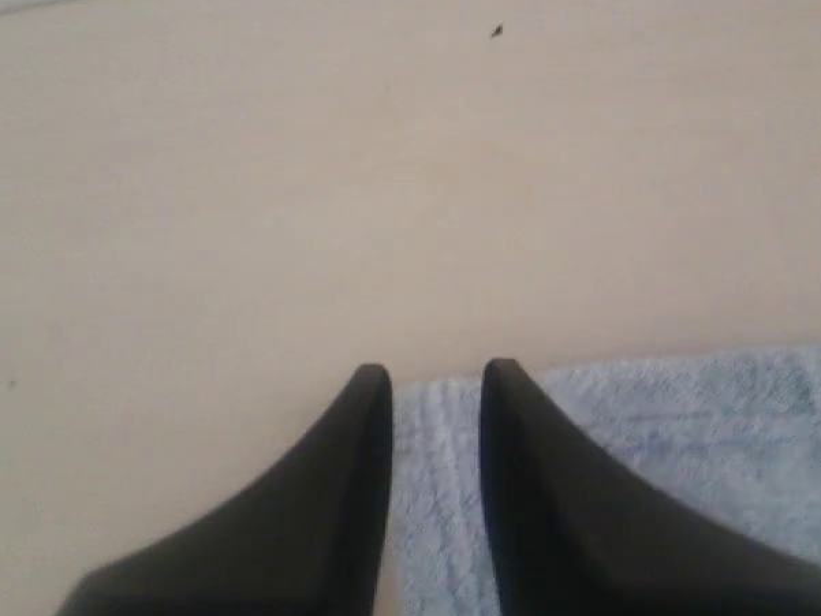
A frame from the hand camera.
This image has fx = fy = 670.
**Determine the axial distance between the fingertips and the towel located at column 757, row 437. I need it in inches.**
2.1

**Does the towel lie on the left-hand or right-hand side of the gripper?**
right

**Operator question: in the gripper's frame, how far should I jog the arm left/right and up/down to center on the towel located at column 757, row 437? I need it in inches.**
3.3 to the right and 1.4 down

